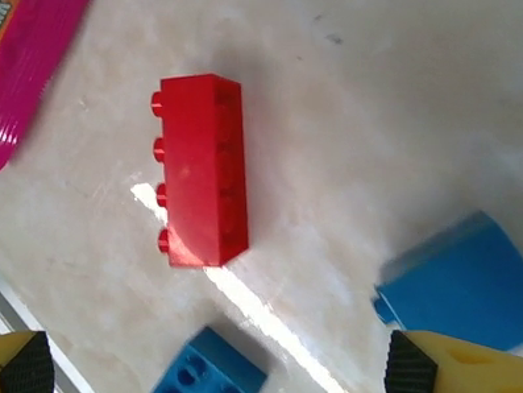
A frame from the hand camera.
[request] Coming at the larger blue brick located at (470, 285) from the side opposite the gripper: is that from the right or left in the image?
[reply] Right.
[request] Which way should I push the small blue brick located at (206, 392) to get it closer to the larger blue brick located at (470, 285): right or left, from the camera's view?
[reply] Right.
